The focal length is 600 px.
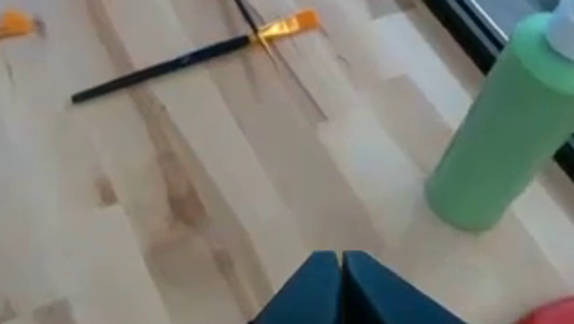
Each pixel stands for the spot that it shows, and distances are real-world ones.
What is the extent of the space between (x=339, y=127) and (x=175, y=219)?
0.124 m

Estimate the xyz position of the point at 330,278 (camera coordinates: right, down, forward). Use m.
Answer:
(0.007, 0.018, 0.092)

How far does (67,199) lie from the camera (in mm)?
352

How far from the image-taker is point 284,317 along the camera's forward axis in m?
0.078

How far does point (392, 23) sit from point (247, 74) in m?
0.124

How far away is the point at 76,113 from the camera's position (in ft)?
1.265

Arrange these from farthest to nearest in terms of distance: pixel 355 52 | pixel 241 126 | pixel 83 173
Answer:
1. pixel 355 52
2. pixel 241 126
3. pixel 83 173

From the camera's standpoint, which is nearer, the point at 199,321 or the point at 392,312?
the point at 392,312

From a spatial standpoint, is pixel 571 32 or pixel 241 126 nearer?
pixel 571 32

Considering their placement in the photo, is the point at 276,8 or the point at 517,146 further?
the point at 276,8

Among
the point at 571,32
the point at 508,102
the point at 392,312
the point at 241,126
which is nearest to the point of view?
the point at 392,312

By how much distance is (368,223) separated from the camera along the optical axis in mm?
362

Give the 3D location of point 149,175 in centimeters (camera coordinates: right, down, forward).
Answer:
(-8.3, 0.9, 36.5)

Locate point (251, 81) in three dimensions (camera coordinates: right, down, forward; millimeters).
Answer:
(-24, -54, 413)

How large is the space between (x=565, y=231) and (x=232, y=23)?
268 millimetres

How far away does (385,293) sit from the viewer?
3.38 inches

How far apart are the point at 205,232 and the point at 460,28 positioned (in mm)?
247

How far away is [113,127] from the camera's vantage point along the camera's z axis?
382mm

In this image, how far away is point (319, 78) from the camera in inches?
16.57

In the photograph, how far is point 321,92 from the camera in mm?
414

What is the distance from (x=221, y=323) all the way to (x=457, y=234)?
151 mm

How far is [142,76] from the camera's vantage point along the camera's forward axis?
15.83 inches

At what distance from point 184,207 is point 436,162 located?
164 millimetres
